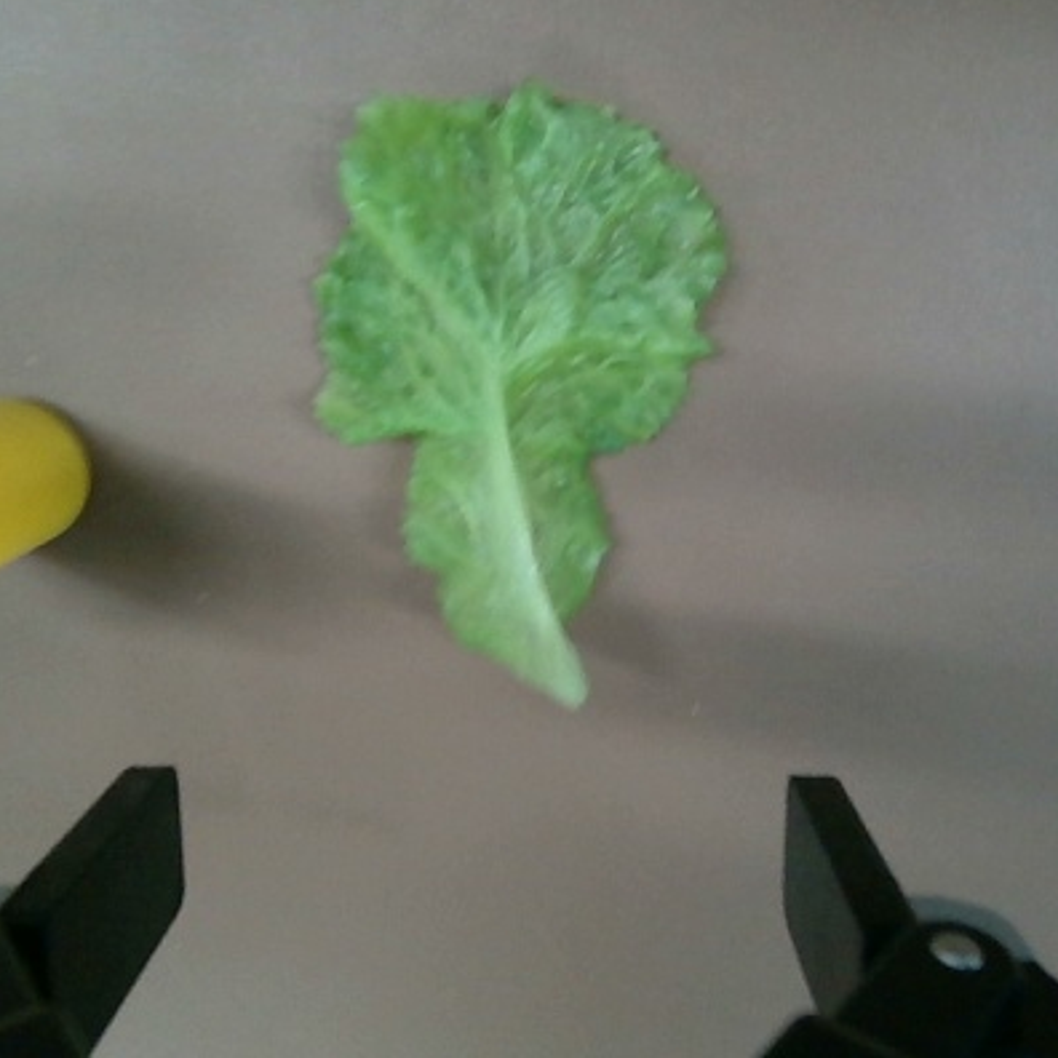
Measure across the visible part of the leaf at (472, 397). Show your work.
Real span ≈ 14.1 cm
Opposite edges: (414, 560), (579, 103)
Span in pixels = √((579 - 414)² + (560 - 103)²) = 486 px
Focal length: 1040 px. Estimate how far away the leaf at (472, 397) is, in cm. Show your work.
Distance from the camera = focal length × real span / span in pixels = 1040 × 14.1 / 486 = 30.2 cm
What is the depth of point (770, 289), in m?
0.31
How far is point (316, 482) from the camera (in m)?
0.32
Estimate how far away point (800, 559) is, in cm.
32.4
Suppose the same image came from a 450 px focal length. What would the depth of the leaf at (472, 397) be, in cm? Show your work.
Distance from the camera = focal length × real span / span in pixels = 450 × 14.1 / 486 = 13.1 cm
